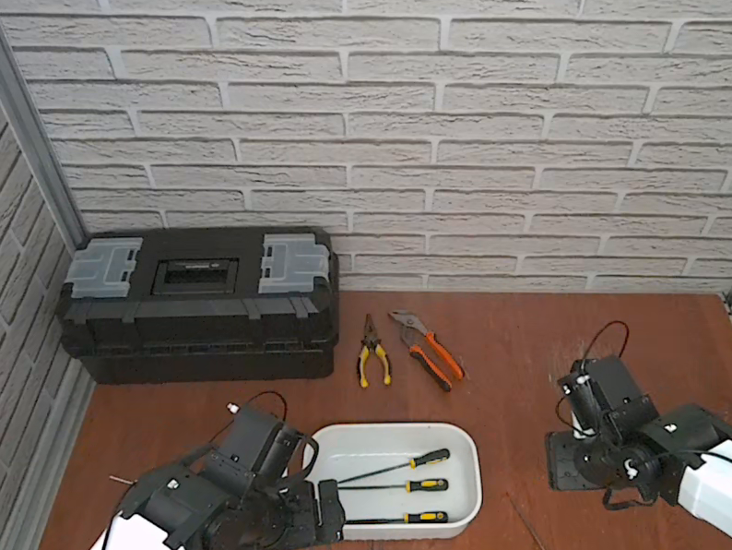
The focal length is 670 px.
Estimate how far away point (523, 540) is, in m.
0.94
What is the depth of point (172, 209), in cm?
113.4
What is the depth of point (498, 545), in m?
0.93
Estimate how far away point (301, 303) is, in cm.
97.9
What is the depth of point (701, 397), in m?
1.10
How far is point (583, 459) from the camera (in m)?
0.72
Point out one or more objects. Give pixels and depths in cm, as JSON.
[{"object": "orange handled pliers", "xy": [416, 337], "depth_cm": 116.0}, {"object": "black plastic toolbox", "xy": [260, 301], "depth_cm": 97.9}, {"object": "yellow handled pliers", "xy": [370, 342], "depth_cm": 114.4}]
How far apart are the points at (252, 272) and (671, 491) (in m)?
0.67
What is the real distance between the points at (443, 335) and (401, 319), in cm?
8.0
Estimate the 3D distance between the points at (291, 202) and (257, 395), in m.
0.58
